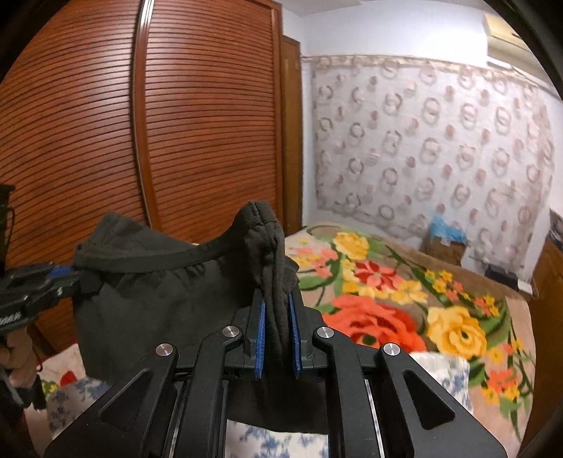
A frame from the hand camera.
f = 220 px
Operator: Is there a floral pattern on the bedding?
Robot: Yes, with large colorful flowers
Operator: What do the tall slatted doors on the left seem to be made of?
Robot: Reddish-brown wood
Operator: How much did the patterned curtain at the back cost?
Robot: Can't tell from the photo
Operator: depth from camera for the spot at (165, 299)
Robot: approximately 15.2 centimetres
